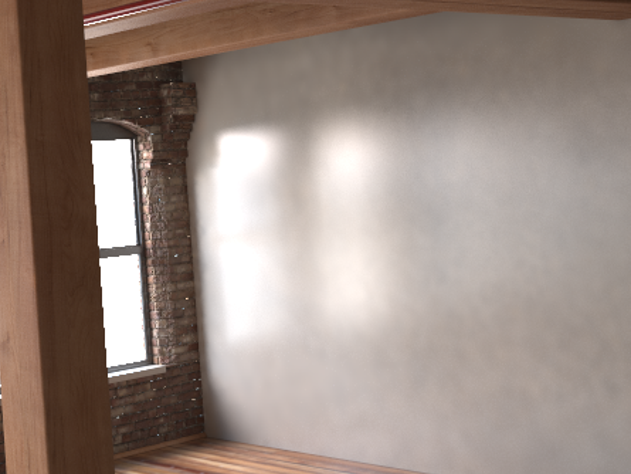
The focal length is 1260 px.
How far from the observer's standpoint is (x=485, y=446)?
9065 millimetres

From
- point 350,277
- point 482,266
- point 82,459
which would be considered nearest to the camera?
point 82,459

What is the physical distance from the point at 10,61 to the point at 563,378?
203 inches

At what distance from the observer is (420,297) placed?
9357 millimetres

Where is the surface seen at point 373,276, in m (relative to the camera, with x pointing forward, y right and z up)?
(9.67, 0.44, -0.29)

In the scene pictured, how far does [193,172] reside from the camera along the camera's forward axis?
435 inches

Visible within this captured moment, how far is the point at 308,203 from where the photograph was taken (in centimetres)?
1008

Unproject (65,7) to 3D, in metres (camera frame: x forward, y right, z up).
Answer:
(4.56, -0.92, 0.85)

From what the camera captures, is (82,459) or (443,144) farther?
(443,144)

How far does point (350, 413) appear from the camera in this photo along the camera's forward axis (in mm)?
9965

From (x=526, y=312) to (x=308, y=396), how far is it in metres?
2.30

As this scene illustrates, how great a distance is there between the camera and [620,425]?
27.2 feet

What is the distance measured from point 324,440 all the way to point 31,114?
6199mm

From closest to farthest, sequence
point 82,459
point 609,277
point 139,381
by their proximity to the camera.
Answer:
point 82,459, point 609,277, point 139,381

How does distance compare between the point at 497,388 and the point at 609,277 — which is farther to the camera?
the point at 497,388

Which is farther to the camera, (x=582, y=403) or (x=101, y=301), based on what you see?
(x=582, y=403)

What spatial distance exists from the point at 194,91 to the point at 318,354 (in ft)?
8.42

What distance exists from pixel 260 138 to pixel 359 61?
127cm

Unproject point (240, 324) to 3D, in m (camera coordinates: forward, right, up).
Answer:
(10.79, -0.65, -0.74)

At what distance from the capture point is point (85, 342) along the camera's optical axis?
182 inches

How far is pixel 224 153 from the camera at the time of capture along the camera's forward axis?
1075cm

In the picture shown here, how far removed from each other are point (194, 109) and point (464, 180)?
2953 mm

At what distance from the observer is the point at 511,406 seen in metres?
8.88
